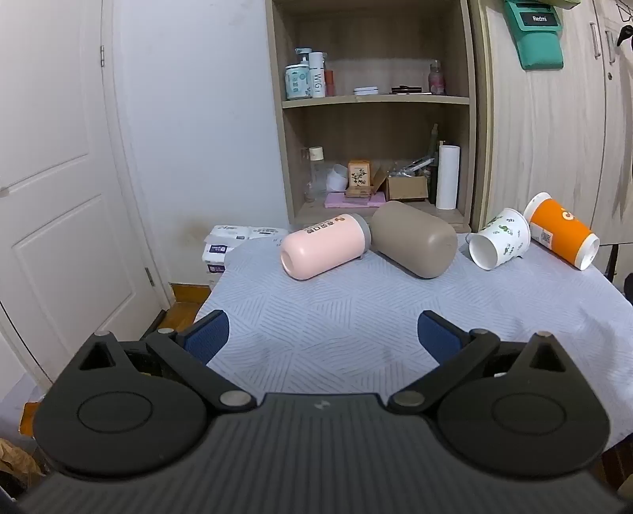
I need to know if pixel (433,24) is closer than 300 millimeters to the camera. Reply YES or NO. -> NO.
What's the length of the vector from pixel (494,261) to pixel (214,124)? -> Approximately 1070 millimeters.
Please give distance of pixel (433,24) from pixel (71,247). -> About 1479 millimeters.
